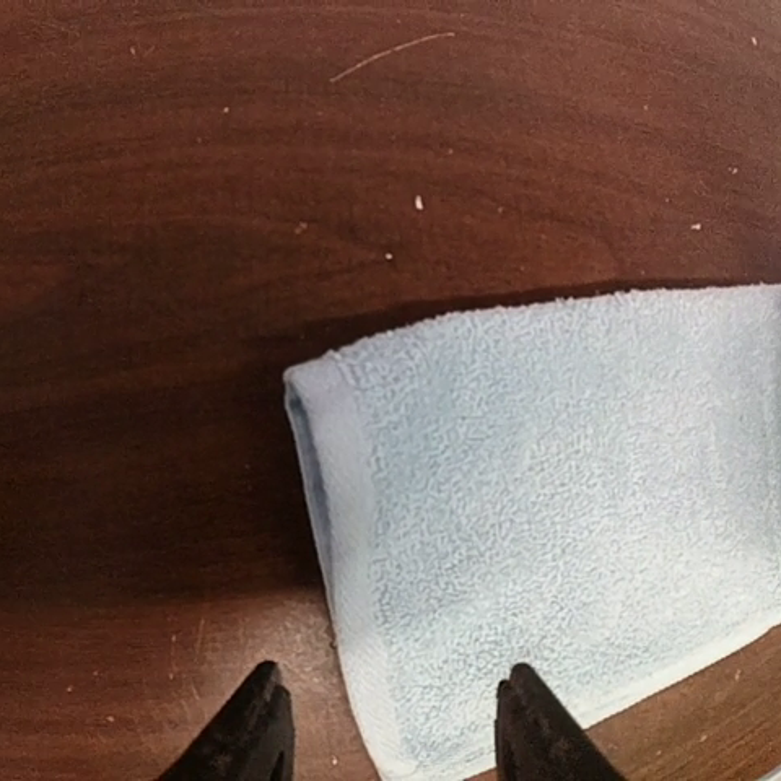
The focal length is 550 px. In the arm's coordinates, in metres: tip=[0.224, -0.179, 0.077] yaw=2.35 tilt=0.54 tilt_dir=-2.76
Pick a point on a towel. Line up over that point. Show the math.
Towel: at (589, 492)
Spot straight below the gripper: (349, 609)
Error right in the image: about 0.082 m
Error up in the image: about 0.030 m
Image right, in the arm's axes = (cos(yaw), sin(yaw)) = (cos(2.35), sin(2.35)) = (-0.703, 0.711)
Image up, in the arm's axes = (-sin(yaw), cos(yaw)) = (-0.711, -0.703)
Move = error right * image right + error up * image up = 0.082 * (-0.703, 0.711) + 0.030 * (-0.711, -0.703) = (-0.079, 0.037) m
Goal = tip + move = (0.224, -0.179) + (-0.079, 0.037) = (0.145, -0.142) m
Distance to move = sqrt((-0.079)^2 + 0.037^2) = 0.087 m
Lined up before moving (within 0.02 m)? 0.087 >= 0.02, so no
